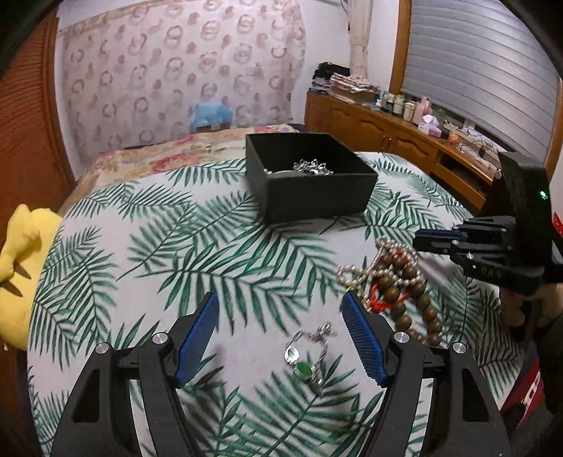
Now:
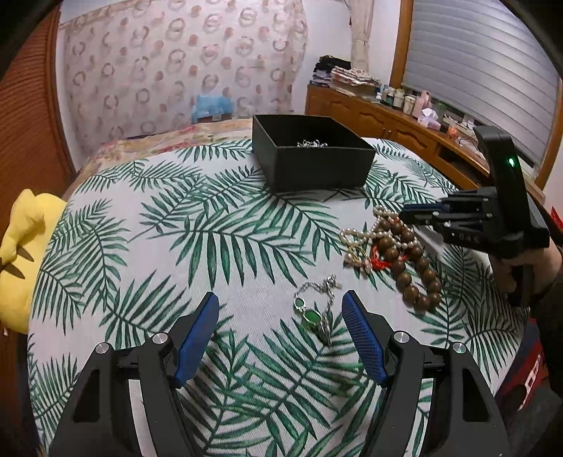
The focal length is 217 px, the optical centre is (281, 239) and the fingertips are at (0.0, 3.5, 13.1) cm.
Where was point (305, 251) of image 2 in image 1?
[300, 294]
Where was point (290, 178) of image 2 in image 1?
[285, 207]
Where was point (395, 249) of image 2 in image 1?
[396, 287]
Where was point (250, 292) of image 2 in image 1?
[240, 342]
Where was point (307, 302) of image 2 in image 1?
[299, 352]
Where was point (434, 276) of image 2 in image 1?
[435, 313]
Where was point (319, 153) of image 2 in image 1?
[315, 181]
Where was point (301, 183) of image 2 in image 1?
[296, 209]
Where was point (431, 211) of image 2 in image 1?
[450, 240]
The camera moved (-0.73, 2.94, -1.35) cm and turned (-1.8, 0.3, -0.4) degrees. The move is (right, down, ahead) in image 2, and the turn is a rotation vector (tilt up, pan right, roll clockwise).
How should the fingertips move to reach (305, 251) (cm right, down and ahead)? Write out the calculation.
Same point in image 1: (300, 294)
Lens distortion: small
With the camera's turn undone = (300, 294) rotated by (1.8, -0.3, 0.4) degrees = (298, 287)
Shift in y = 287 - 251 = 36 px
Pixels from centre = 287 - 239 = 48 px
Depth = (focal length * move down - pixels from centre * move ahead) / shift = (217 * 2.94 - 48 * (-1.35)) / 36 = (637.98 - (-64.8)) / 36 = 702.78 / 36 = 19.5 cm
Right of the camera = (x - centre x) * depth / focal length = (305 - 281) * 19.5 / 217 = 2.2 cm
Down from the camera = (y - centre y) * depth / focal length = (251 - 239) * 19.5 / 217 = 1.1 cm
Offset = (right, down, depth) - fingertips = (2.2, 1.1, 19.5) - (0.0, 3.5, 13.1) = (2.2, -2.4, 6.4) cm
Between the fingers? no
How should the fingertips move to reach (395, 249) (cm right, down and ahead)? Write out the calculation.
Same point in image 1: (396, 287)
Lens distortion: too large to triangulate
Estimated depth ~ 18.2 cm
Right of the camera ~ 10.6 cm
Down from the camera ~ 0.9 cm
Offset = (right, down, depth) - fingertips = (10.6, 0.9, 18.2) - (0.0, 3.5, 13.1) = (10.6, -2.6, 5.1) cm
Between the fingers? no
